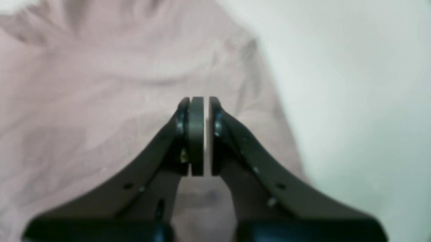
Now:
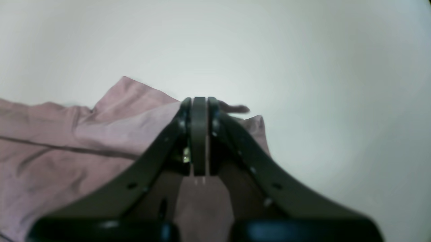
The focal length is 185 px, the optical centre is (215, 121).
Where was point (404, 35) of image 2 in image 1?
out of view
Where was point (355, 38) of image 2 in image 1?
out of view
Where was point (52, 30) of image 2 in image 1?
out of view
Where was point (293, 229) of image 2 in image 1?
on the gripper
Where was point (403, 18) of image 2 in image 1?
out of view
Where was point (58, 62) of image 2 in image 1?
out of view
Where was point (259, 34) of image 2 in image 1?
out of view
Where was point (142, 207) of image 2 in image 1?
on the gripper
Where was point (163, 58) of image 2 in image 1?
out of view
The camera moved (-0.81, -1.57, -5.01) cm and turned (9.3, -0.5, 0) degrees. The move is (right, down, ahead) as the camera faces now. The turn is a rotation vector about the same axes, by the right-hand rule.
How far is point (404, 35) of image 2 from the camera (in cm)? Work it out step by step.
Same point in image 1: out of view, so can't triangulate
Estimated depth: about 25.0 cm
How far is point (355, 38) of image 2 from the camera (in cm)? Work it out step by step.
Same point in image 1: out of view, so can't triangulate
Estimated depth: about 24.5 cm
